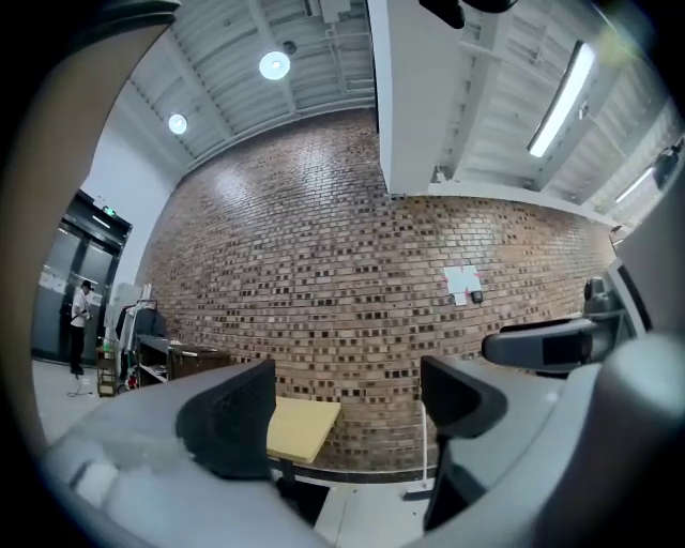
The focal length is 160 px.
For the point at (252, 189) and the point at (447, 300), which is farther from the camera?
the point at (252, 189)
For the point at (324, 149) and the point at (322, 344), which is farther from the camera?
the point at (324, 149)
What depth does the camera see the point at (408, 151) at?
101 cm
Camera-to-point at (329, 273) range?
129 cm
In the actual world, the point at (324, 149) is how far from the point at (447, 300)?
238 cm
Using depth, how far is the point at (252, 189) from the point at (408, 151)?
197 cm
